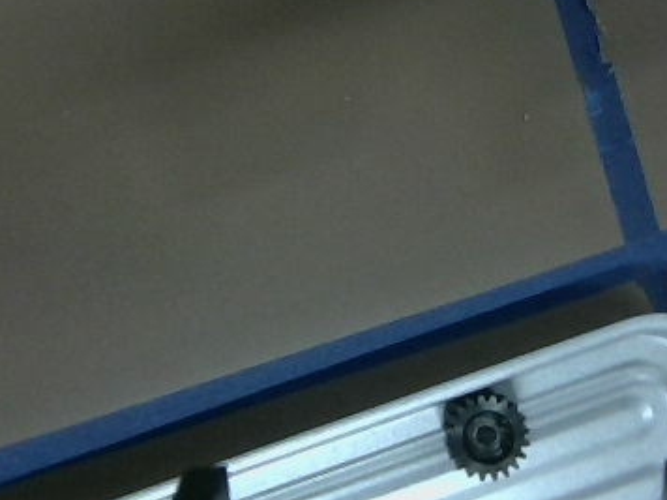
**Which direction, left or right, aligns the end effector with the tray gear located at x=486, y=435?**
Right, as far as I can tell.

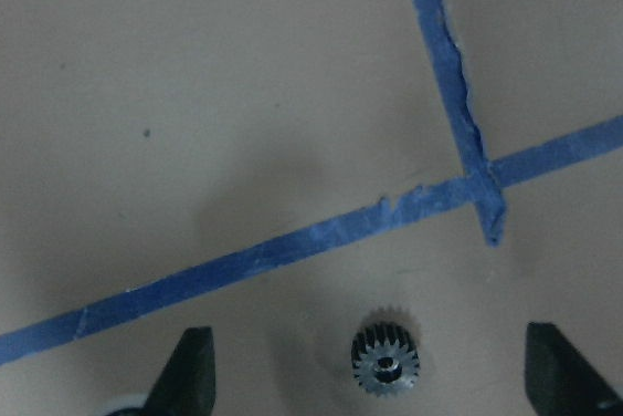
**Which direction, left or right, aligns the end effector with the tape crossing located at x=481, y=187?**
Right, as far as I can tell.

